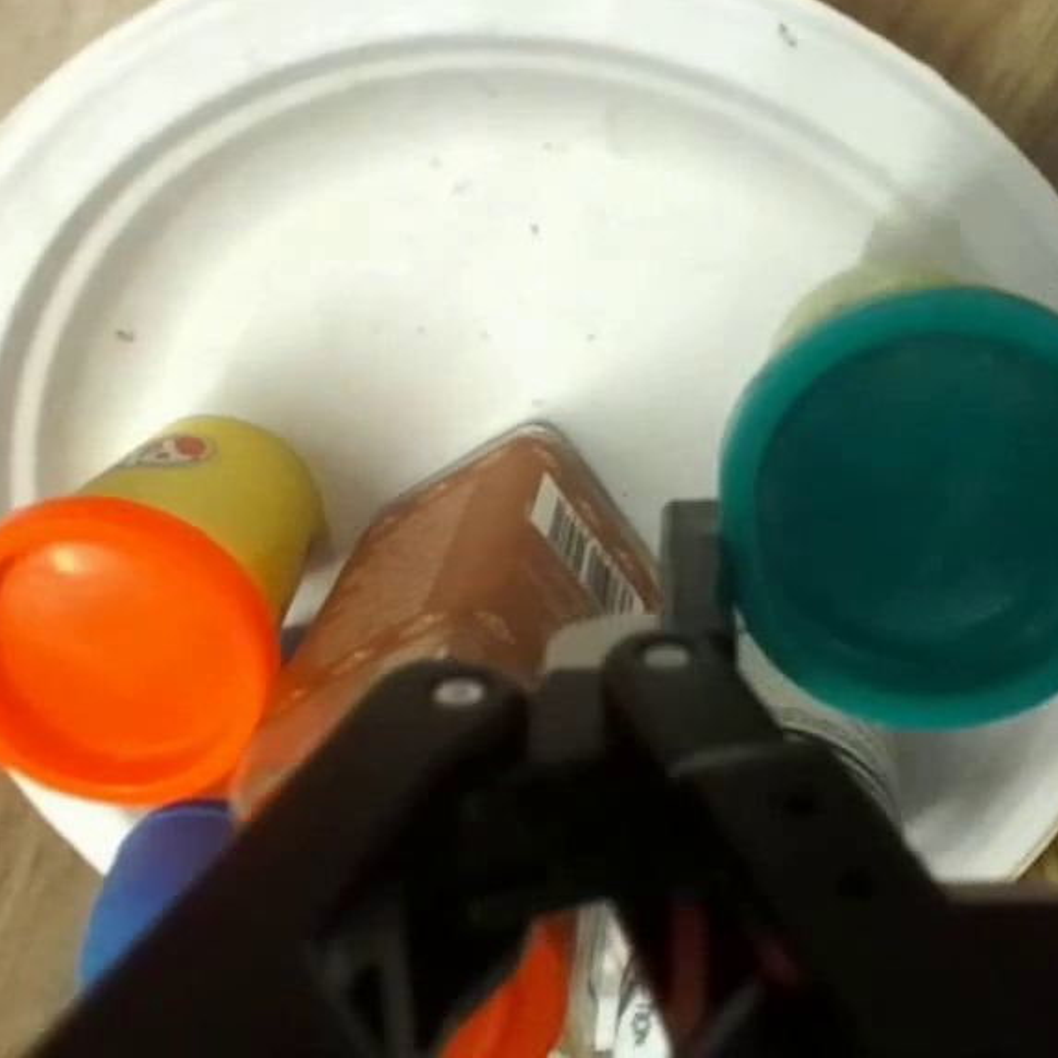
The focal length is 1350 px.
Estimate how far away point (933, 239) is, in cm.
21.0
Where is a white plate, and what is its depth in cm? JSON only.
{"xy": [438, 192], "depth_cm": 22.7}
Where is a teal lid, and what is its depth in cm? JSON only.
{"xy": [938, 451], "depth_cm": 15.6}
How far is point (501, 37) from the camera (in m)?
0.199
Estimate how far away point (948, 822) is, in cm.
25.5
